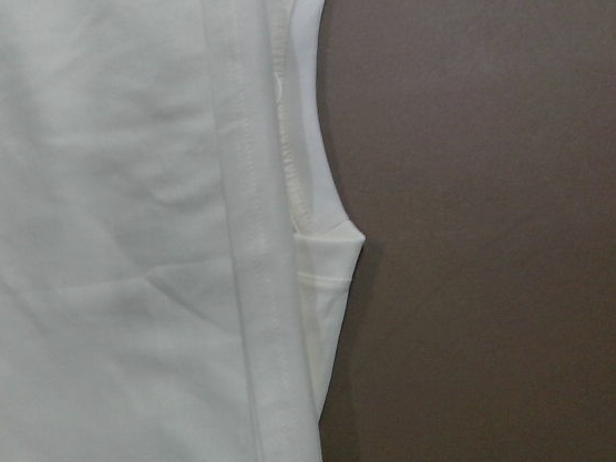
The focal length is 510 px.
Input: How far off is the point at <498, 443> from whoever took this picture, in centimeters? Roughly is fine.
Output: 25
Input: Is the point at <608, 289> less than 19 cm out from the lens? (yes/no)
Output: No.
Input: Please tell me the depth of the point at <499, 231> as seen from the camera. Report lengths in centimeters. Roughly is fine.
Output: 26
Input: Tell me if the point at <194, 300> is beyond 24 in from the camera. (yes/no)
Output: No.
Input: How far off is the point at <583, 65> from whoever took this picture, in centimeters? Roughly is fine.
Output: 25
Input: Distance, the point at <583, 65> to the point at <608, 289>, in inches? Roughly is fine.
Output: 4
